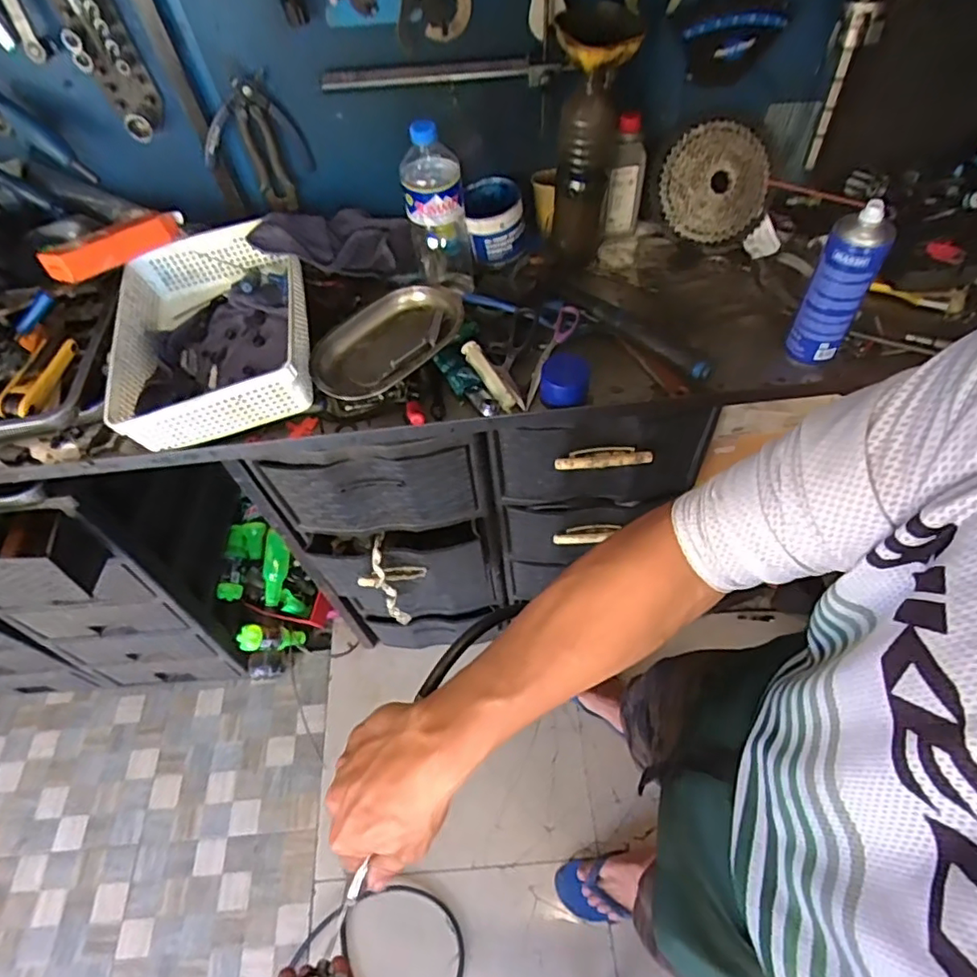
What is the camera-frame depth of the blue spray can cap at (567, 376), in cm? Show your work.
Opposite edges: (564, 352), (564, 408)
True size parallel to the image plane ≈ 7.3 cm
Size in the image = 408 - 352 = 56 px
Focal length ≈ 590 px
Distance = focal length * true size / size in the image = 590 * 7.3 / 56 = 76.9 cm
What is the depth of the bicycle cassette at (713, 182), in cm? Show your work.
Opposite edges: (713, 118), (713, 246)
True size parallel to the image plane ≈ 19.7 cm
Size in the image = 246 - 118 = 128 px
Distance = focal length * true size / size in the image = 590 * 19.7 / 128 = 90.8 cm
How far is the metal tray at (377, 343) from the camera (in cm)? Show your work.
Opposite edges: (318, 389), (458, 293)
True size parallel to the image plane ≈ 23.3 cm
Size in the image = sqrt((458 - 318)^2 + (389 - 293)^2) = 170 px
Distance = focal length * true size / size in the image = 590 * 23.3 / 170 = 80.9 cm
